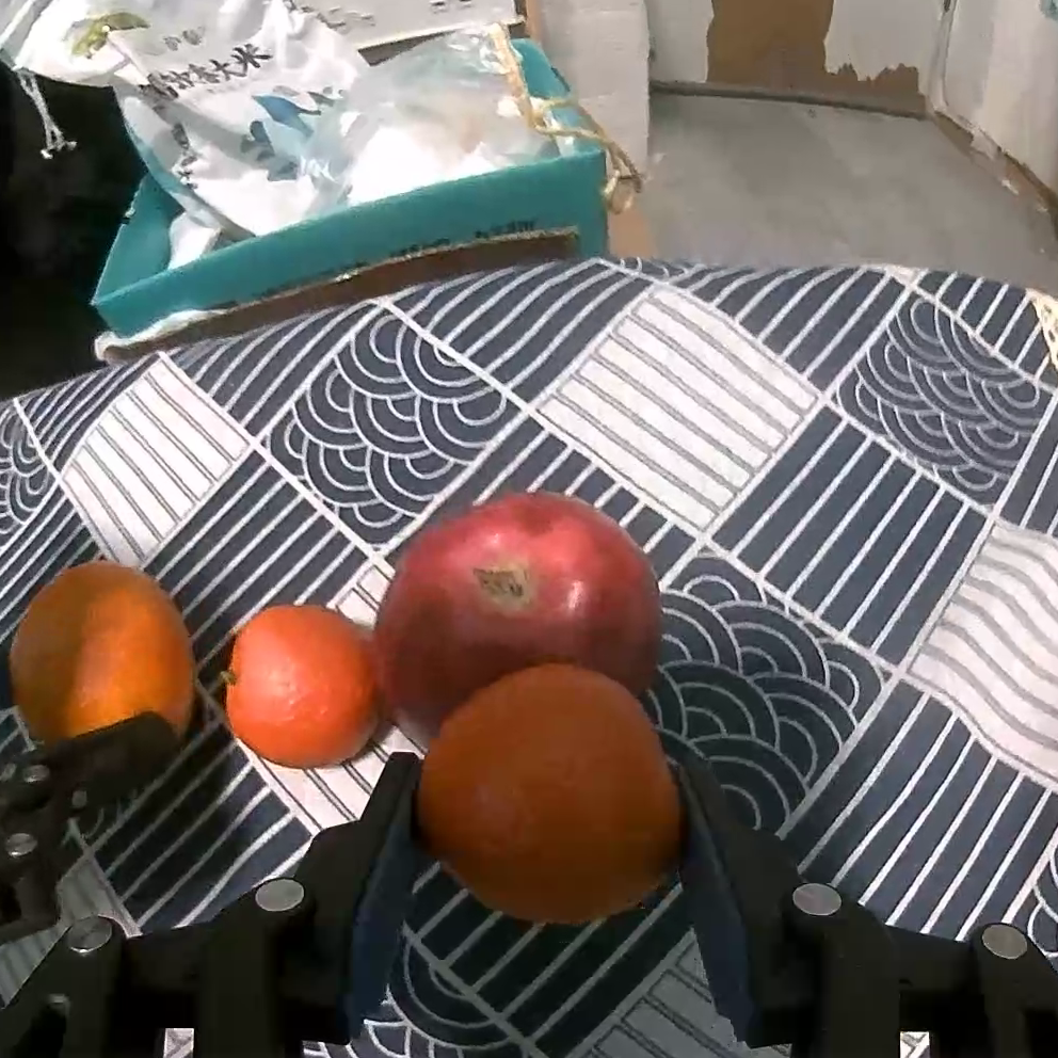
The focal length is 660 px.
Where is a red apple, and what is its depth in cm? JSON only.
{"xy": [524, 580], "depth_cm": 13.9}
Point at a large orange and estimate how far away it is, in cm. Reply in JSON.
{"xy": [548, 802], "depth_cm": 9.4}
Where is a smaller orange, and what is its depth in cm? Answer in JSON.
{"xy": [299, 682], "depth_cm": 15.4}
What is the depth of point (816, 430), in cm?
20.8
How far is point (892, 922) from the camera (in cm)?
14.5
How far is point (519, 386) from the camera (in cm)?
22.0
